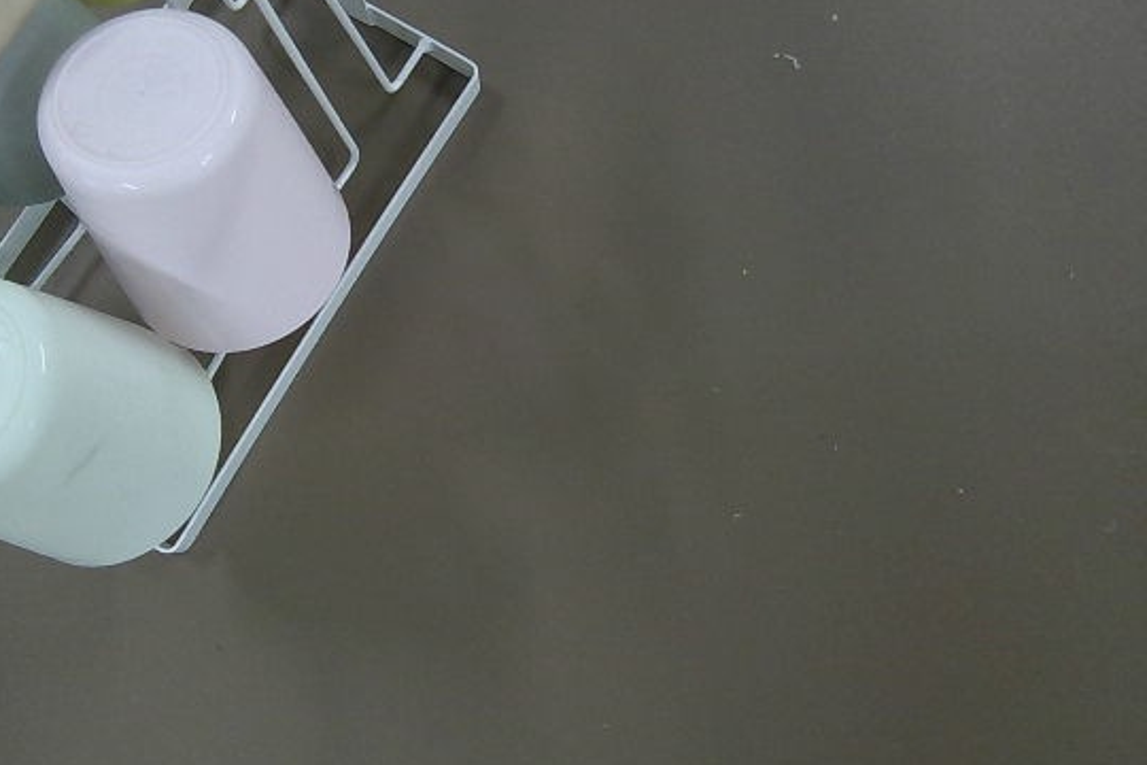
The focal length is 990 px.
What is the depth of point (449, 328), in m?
0.396
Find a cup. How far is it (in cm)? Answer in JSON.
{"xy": [209, 205], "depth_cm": 25.4}
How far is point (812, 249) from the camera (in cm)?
39.2
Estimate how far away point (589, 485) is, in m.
0.381
